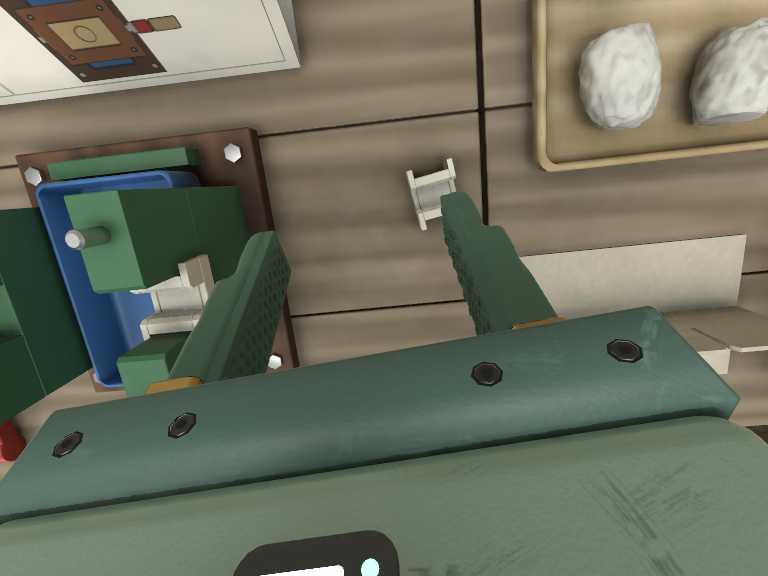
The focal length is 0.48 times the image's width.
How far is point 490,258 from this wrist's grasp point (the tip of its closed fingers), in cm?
6.1

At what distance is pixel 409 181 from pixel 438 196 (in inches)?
1.16

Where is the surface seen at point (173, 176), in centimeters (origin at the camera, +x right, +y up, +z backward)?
(-13.8, 7.3, -25.3)

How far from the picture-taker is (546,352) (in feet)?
0.199

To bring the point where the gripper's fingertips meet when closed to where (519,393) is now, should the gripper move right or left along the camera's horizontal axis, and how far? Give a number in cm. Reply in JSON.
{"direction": "right", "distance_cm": 2.8}

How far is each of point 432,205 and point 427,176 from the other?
2.7 cm

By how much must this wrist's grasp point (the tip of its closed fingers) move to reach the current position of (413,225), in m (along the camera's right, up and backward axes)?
(0.033, 0.030, -0.160)

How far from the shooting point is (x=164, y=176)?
24.9 cm

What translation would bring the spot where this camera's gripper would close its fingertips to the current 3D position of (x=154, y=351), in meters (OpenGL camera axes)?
(-0.103, -0.052, -0.036)

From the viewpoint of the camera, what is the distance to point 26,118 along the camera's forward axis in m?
0.297

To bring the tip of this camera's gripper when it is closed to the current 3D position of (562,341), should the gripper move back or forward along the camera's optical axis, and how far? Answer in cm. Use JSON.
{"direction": "back", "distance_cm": 8.9}

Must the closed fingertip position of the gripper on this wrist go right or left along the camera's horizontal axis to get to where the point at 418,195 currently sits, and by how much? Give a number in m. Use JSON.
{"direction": "right", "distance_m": 0.035}

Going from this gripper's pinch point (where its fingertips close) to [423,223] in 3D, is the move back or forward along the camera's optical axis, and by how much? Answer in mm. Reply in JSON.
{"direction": "forward", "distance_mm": 134}

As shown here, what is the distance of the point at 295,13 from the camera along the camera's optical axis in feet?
0.897

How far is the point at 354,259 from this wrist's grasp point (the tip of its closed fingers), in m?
0.169

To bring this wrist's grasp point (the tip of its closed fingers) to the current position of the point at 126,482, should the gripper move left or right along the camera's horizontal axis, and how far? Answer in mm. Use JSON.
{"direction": "left", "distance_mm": 30}

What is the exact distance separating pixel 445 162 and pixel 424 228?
5.0 cm

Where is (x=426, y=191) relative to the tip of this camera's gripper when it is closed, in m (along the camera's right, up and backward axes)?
(0.041, 0.053, -0.142)

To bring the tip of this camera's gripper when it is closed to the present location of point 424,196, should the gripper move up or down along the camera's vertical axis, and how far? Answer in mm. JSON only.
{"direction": "up", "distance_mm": 49}

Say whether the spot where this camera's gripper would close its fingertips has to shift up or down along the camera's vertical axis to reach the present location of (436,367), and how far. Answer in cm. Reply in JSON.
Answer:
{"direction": "down", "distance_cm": 3.4}
